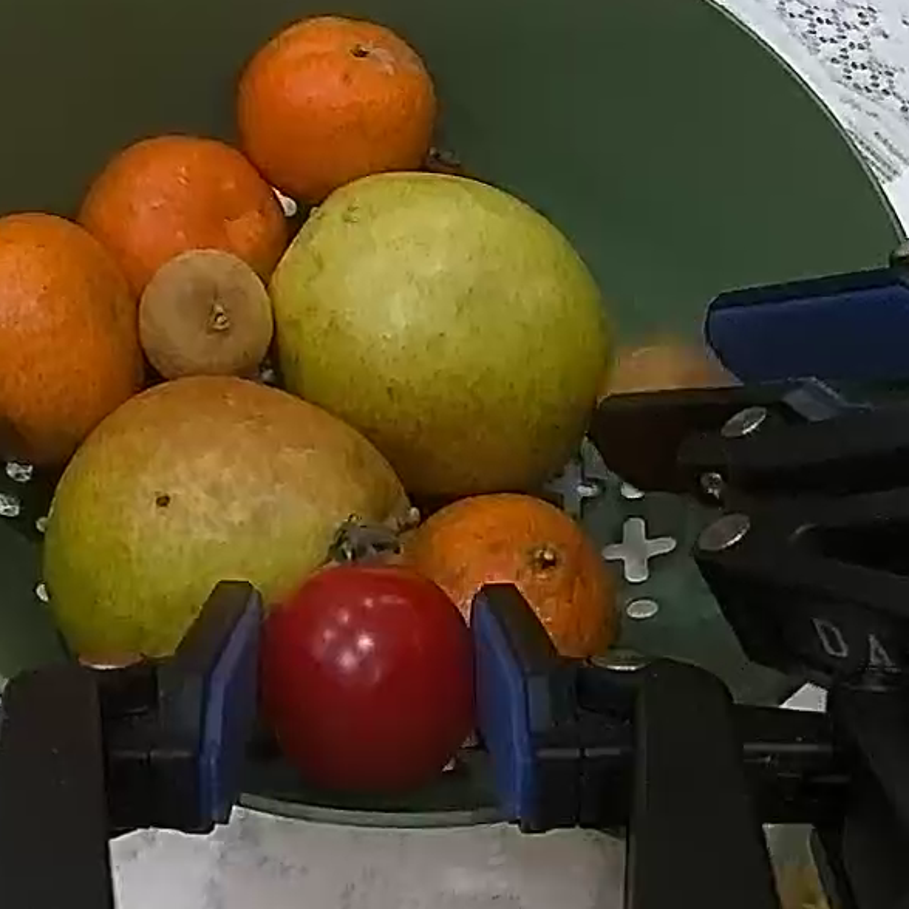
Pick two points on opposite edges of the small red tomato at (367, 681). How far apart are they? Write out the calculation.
Physical span ≈ 3.0 cm
Opposite edges: (367, 565), (367, 792)
Apparent span = 792 - 565 = 227 px
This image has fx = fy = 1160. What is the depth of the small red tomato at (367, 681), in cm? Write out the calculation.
Distance = focal length · physical span / apparent span = 1160 · 3.0 / 227 = 15.3 cm
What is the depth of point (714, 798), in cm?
7.9
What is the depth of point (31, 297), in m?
0.201
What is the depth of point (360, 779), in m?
0.141
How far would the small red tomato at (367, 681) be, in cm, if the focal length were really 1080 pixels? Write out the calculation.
Distance = focal length · physical span / apparent span = 1080 · 3.0 / 227 = 14.3 cm
